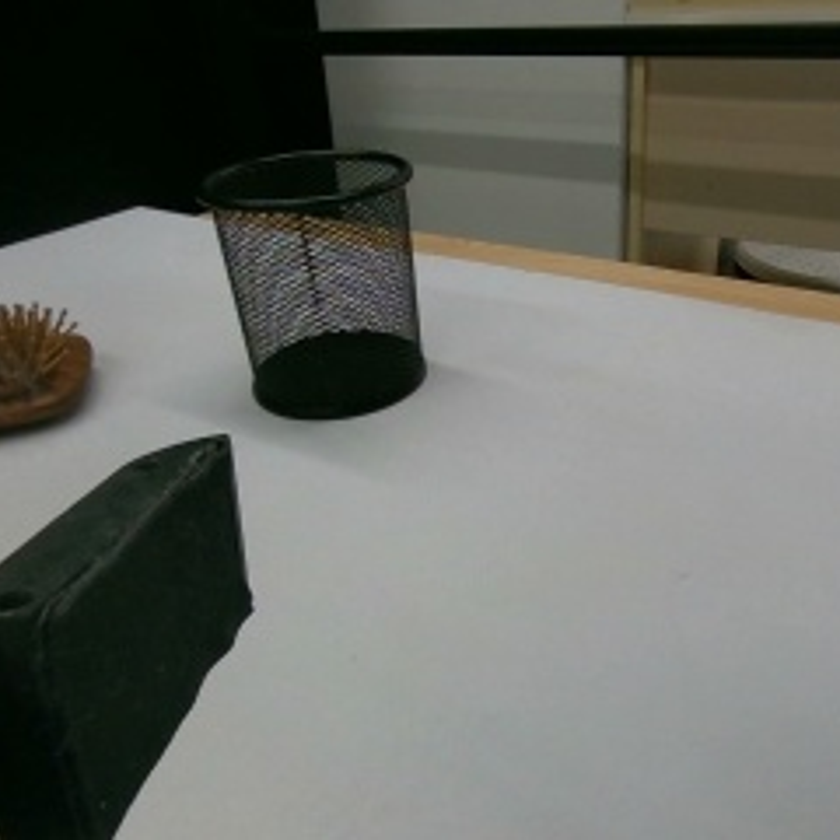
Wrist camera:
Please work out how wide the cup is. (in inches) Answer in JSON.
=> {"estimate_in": 3.0}
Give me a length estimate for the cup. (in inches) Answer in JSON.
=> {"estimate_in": 5.0}
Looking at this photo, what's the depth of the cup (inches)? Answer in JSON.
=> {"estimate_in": 11.4}
